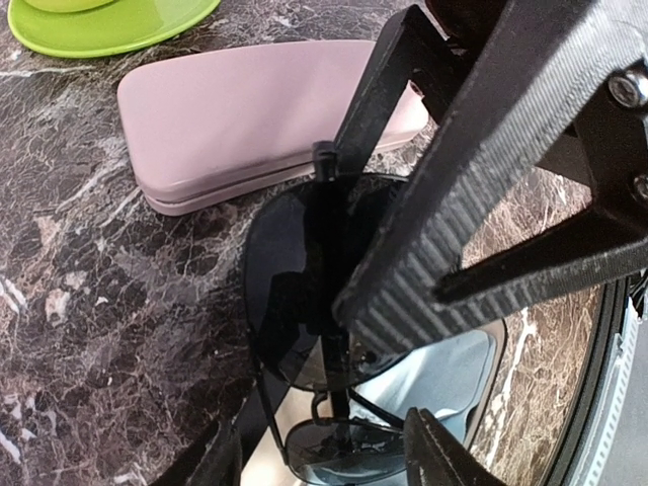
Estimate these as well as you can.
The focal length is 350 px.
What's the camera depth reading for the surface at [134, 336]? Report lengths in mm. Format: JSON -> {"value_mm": 134}
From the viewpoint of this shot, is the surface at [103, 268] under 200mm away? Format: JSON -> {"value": true}
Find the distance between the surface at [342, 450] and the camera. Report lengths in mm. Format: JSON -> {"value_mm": 112}
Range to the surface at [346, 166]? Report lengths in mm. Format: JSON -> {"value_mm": 99}
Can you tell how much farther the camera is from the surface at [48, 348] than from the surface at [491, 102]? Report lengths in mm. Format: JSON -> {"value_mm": 75}
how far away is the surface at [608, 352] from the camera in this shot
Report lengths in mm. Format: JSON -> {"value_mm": 261}
